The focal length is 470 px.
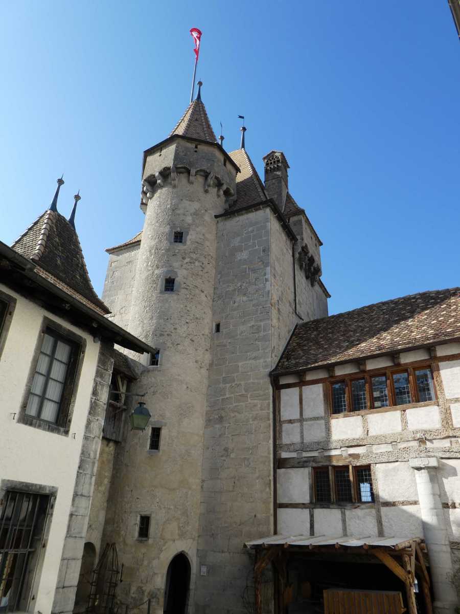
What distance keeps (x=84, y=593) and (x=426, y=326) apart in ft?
33.9

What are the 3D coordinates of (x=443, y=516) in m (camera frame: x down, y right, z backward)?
(4.17, 4.26, -9.43)

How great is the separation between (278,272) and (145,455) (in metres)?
7.07

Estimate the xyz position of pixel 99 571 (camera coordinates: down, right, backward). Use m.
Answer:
(6.28, -3.09, -11.22)

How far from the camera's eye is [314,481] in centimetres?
1142

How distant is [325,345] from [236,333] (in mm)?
2677

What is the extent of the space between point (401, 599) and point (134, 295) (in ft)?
35.7

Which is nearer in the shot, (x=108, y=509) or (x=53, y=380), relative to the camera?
(x=53, y=380)

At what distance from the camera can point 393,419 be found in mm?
10852

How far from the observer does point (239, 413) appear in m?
13.1

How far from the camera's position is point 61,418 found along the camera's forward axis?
752cm

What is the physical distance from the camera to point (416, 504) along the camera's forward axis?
9.85m

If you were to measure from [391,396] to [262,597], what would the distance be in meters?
5.45

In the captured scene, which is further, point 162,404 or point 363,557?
point 162,404

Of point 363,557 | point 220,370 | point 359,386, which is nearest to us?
point 363,557

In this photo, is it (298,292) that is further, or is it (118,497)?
(298,292)

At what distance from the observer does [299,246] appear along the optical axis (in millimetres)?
18344

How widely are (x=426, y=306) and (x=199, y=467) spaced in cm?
773

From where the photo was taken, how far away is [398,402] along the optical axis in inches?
433

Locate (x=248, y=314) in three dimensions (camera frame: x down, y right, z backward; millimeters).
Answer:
(228, 574, -14531)

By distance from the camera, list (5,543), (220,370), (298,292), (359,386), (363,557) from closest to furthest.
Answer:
1. (5,543)
2. (363,557)
3. (359,386)
4. (220,370)
5. (298,292)

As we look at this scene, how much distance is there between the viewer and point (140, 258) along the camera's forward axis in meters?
16.1

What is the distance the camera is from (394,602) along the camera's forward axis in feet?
26.8
